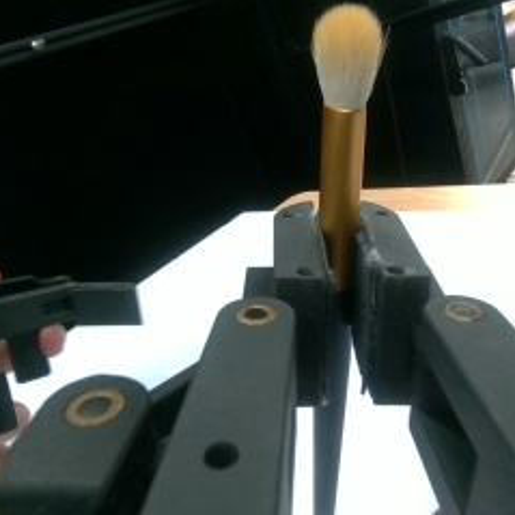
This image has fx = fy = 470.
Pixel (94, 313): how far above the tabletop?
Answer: About 9.6 centimetres
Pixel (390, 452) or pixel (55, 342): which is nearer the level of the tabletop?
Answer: Pixel (390, 452)
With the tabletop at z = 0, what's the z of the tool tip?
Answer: About 14.2 centimetres
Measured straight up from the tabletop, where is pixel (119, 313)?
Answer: About 9.1 centimetres
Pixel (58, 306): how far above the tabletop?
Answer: About 10.9 centimetres
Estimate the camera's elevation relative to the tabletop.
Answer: About 19.9 centimetres
